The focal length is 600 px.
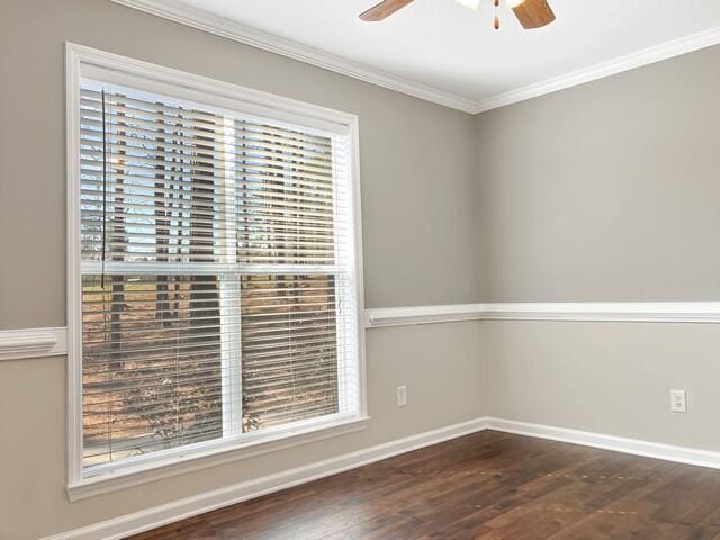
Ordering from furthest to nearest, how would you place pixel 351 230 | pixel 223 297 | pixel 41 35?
pixel 351 230 > pixel 223 297 > pixel 41 35

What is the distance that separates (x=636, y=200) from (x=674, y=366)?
0.99 meters

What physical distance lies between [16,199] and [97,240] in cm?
35

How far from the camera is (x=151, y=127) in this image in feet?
9.04

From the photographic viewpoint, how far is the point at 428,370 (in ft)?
12.9

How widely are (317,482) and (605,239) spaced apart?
2.25 m

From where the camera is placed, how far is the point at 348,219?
3.54 m

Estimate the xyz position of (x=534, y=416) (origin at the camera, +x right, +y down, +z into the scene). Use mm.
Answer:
(1179, 989, 4020)

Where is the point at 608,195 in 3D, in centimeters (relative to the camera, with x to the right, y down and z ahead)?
(154, -46, 370)

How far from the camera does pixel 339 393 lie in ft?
11.4

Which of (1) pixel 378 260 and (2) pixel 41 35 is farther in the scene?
(1) pixel 378 260

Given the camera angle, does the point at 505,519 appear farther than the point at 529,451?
No

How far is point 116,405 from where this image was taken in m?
2.59

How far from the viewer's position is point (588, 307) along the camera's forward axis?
3.76 m

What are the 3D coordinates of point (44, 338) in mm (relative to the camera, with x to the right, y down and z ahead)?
(-1248, 269, 2359)

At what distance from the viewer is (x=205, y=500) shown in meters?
2.78

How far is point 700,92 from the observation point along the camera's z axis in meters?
3.31

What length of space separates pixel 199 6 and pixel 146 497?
88.6 inches

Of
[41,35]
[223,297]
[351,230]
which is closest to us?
[41,35]

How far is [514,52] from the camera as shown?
11.4 ft

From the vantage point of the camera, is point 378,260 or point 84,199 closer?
point 84,199

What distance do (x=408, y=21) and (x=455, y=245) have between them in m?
1.65

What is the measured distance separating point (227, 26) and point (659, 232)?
8.68ft
